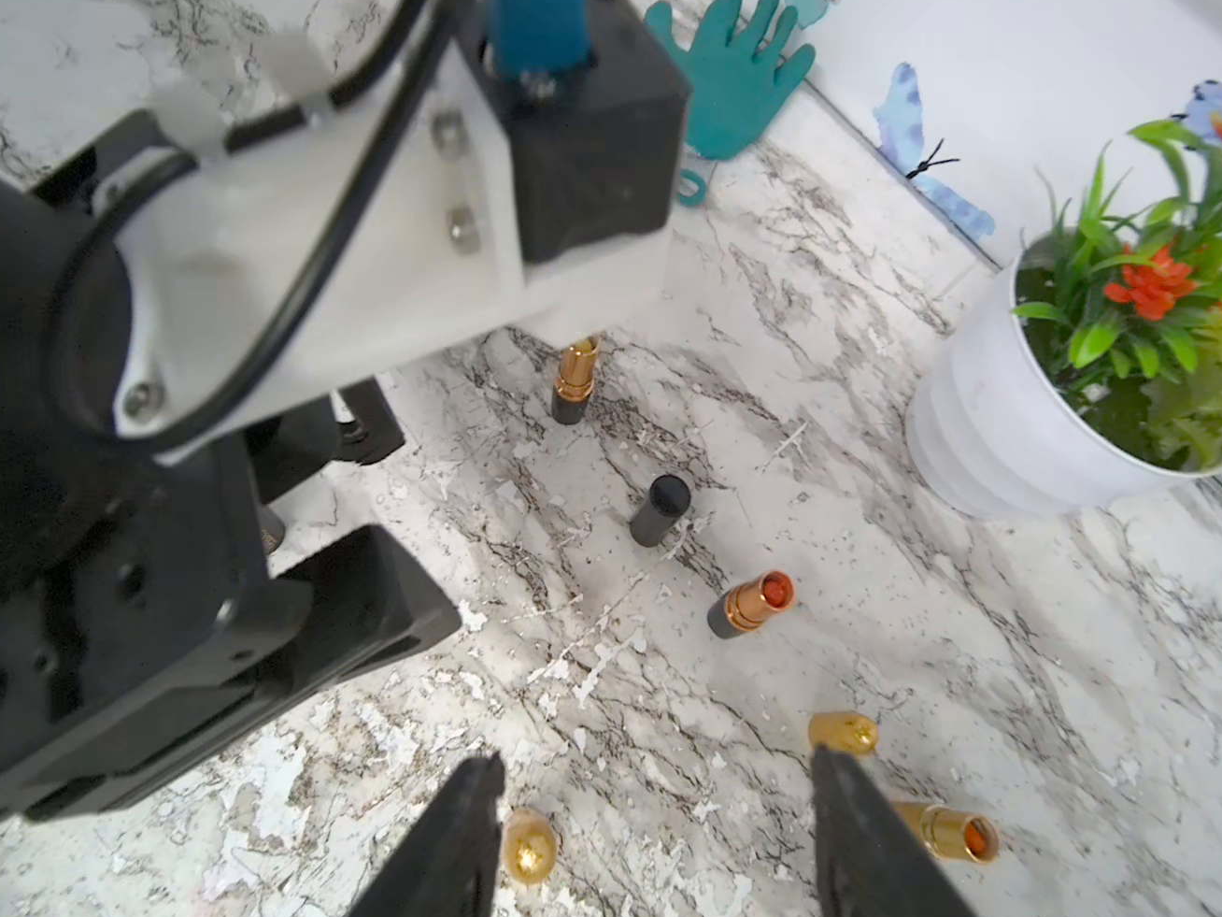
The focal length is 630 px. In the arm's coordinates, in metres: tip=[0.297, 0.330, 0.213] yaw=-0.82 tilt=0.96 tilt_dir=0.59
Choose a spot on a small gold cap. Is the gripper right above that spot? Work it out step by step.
Small gold cap: at (525, 844)
Spot straight below the gripper: (531, 792)
Error right in the picture ≈ -0.004 m
Error up in the picture ≈ -0.016 m
Picture right, in the arm's axes = (cos(yaw), sin(yaw)) = (cos(-0.82), sin(-0.82)) = (0.682, -0.731)
Picture up, in the arm's axes = (-sin(yaw), cos(yaw)) = (0.731, 0.682)
Move = error right * picture right + error up * picture up = -0.004 * (0.682, -0.731) + (-0.016) * (0.731, 0.682) = (-0.014, -0.008) m
Goal = tip + move = (0.297, 0.330) + (-0.014, -0.008) = (0.283, 0.322) m
Distance to move = sqrt((-0.014)^2 + (-0.008)^2) = 0.016 m
Lined up (within 0.02 m)? 0.016 < 0.02, so yes
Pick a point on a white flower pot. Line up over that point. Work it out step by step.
White flower pot: at (991, 427)
Spot straight below the gripper: (531, 792)
Error right in the picture ≈ 0.201 m
Error up in the picture ≈ 0.150 m
Picture right, in the arm's axes = (cos(yaw), sin(yaw)) = (cos(-0.82), sin(-0.82)) = (0.682, -0.731)
Picture up, in the arm's axes = (-sin(yaw), cos(yaw)) = (0.731, 0.682)
Move = error right * picture right + error up * picture up = 0.201 * (0.682, -0.731) + 0.150 * (0.731, 0.682) = (0.247, -0.045) m
Goal = tip + move = (0.297, 0.330) + (0.247, -0.045) = (0.544, 0.285) m
Distance to move = sqrt(0.247^2 + (-0.045)^2) = 0.251 m
Lined up before moving (within 0.02 m)? 0.251 >= 0.02, so no
